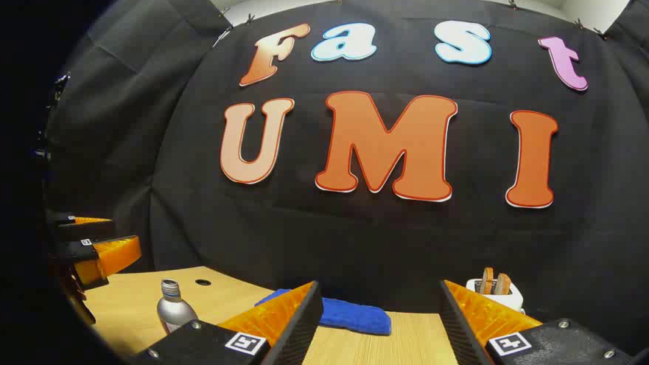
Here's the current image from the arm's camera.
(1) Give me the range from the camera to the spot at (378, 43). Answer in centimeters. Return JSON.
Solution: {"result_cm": 62.7}
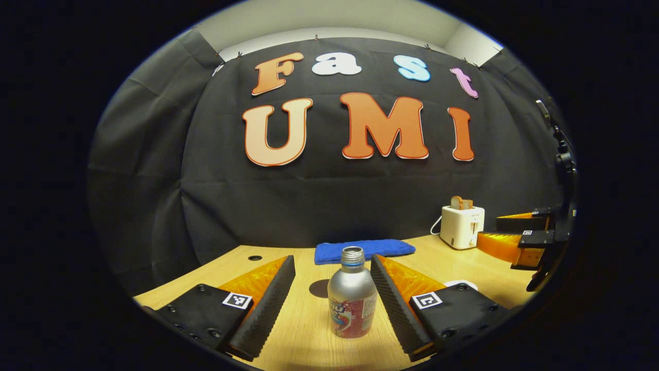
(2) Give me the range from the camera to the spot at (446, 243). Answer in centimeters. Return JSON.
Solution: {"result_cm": 41.3}
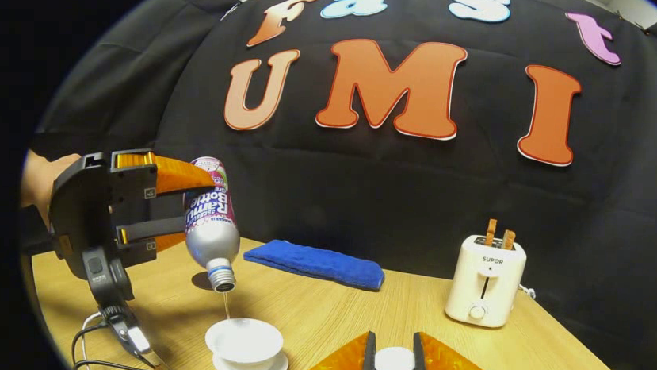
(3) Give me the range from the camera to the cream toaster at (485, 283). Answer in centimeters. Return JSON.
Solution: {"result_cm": 31.8}
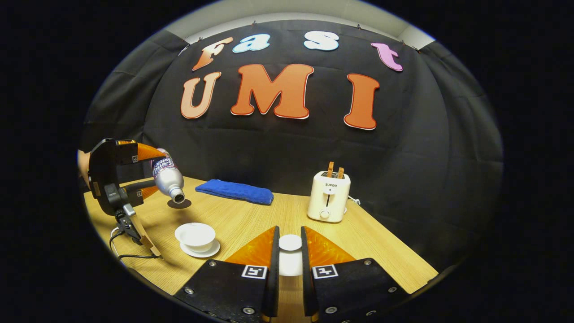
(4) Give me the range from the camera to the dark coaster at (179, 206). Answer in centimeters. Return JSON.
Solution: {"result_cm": 39.1}
